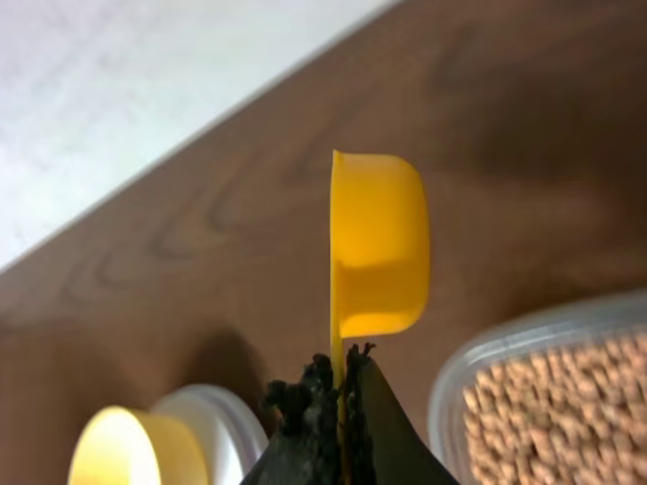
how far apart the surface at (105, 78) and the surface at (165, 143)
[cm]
10.3 cm
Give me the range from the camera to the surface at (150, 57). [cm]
37.1 cm
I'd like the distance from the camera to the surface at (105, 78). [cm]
38.4 cm
